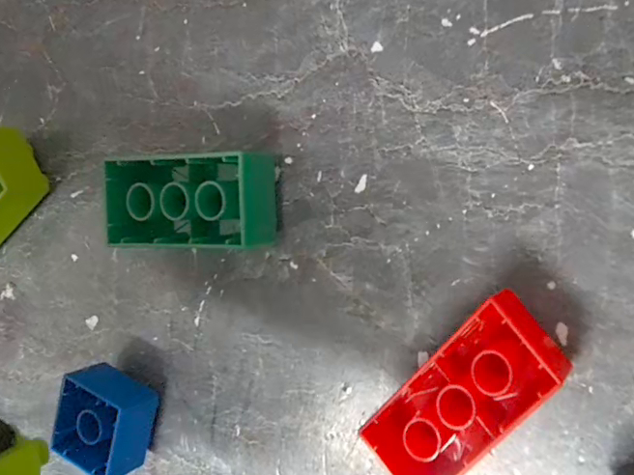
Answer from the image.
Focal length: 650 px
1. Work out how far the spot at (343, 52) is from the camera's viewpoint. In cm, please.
23.8 cm
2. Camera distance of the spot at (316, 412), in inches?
10.1 in
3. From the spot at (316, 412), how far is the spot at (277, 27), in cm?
13.7 cm
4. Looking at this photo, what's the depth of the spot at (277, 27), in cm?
25.1 cm
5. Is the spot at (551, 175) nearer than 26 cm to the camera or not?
yes
